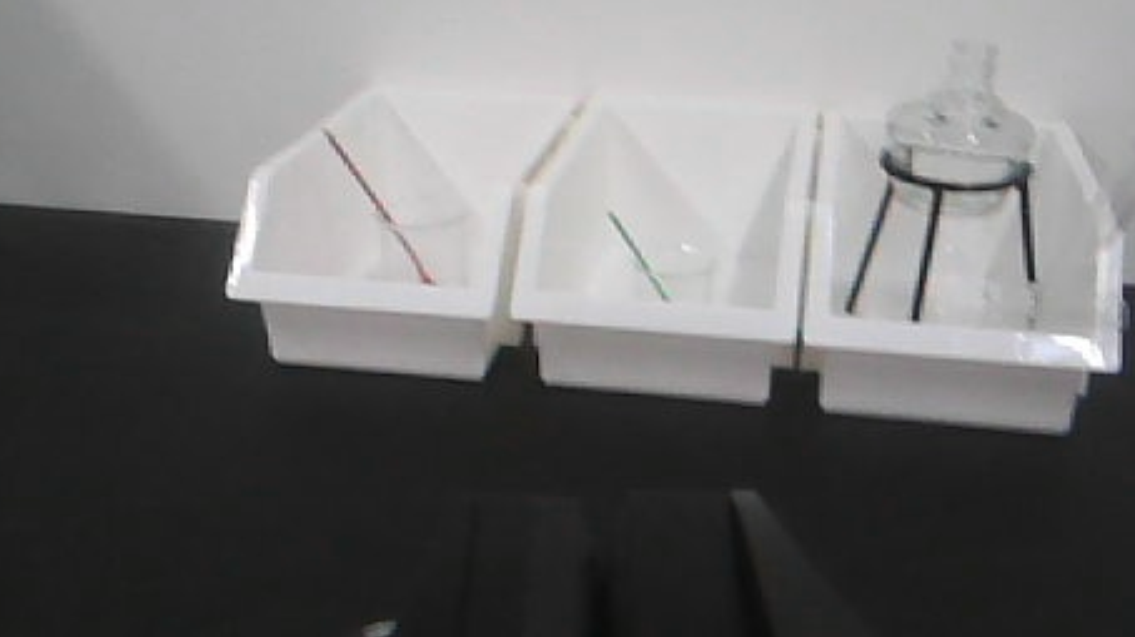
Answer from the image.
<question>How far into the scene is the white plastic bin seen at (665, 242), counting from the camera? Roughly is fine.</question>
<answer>84 cm</answer>
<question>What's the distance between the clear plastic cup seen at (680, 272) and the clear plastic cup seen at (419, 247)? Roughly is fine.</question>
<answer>16 cm</answer>
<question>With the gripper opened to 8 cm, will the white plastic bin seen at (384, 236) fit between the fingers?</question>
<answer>no</answer>
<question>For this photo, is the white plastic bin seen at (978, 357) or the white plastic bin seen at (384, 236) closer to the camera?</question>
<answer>the white plastic bin seen at (978, 357)</answer>
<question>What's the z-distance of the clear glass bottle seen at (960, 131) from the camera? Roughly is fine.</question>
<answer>65 cm</answer>
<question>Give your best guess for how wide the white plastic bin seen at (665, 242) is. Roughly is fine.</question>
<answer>15 cm</answer>
